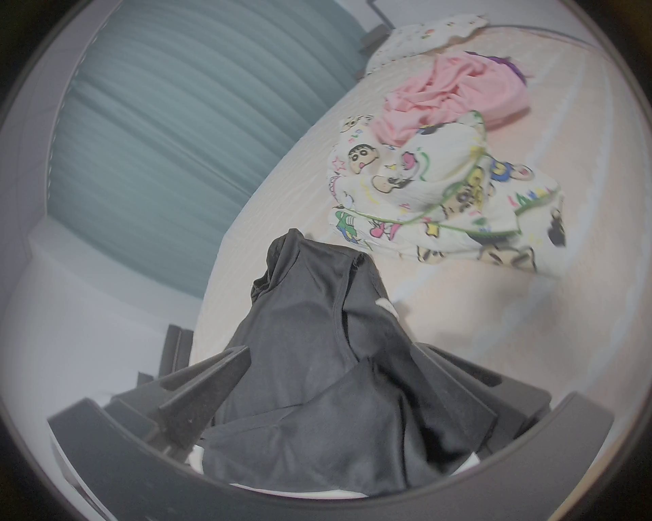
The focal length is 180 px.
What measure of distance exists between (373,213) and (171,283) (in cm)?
258.8

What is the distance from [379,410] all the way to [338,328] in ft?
0.285

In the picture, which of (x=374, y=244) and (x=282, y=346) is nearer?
(x=374, y=244)

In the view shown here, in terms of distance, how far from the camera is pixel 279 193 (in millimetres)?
623

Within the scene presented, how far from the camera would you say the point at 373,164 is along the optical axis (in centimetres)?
20.5

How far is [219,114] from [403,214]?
62.88 inches

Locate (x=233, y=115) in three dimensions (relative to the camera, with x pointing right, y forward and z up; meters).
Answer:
(-0.697, 1.002, 1.097)

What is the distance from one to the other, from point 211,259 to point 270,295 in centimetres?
189.9

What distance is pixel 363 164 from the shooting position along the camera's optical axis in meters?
0.202

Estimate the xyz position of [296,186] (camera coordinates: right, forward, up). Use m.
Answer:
(-0.088, 0.506, 0.224)

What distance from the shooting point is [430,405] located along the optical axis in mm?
89

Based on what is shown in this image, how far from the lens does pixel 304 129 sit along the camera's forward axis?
1.216m

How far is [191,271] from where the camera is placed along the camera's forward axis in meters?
1.793

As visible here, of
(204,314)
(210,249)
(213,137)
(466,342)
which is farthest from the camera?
(210,249)

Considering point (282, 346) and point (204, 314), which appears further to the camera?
point (204, 314)

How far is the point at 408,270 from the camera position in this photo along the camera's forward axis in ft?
0.529

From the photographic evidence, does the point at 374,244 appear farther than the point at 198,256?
No

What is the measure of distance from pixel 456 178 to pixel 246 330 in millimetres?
377

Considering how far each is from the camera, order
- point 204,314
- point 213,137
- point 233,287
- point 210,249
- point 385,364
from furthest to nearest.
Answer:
point 210,249
point 213,137
point 204,314
point 233,287
point 385,364

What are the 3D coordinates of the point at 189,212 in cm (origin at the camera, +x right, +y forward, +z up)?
(-128.5, 137.5, 45.7)

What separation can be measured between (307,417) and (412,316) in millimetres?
153

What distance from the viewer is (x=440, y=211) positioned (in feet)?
0.393

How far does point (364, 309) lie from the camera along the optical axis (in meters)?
0.167
